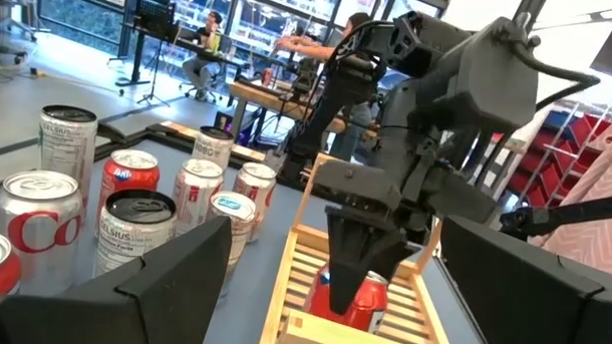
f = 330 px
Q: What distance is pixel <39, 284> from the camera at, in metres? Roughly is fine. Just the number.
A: 0.3
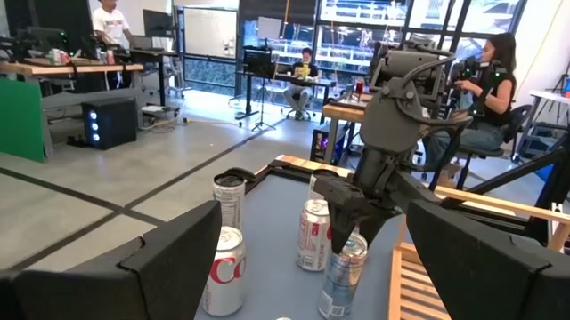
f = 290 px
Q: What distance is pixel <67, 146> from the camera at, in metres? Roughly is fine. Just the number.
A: 2.9
